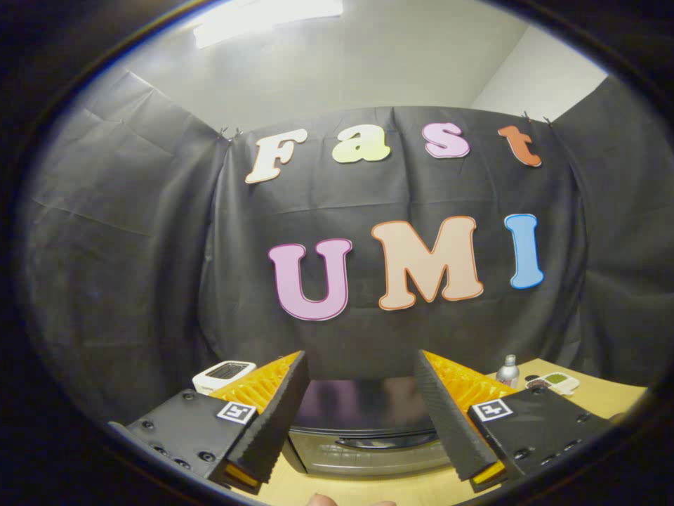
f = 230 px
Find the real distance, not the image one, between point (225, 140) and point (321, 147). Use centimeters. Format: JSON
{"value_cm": 61.7}
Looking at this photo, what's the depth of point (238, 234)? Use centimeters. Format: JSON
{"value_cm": 83.2}
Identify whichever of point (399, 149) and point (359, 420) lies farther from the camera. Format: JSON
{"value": "point (399, 149)"}
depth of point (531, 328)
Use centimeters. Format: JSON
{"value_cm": 55.3}
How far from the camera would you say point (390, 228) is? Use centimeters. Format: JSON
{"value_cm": 70.0}
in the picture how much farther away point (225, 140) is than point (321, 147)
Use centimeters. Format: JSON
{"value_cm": 17.4}
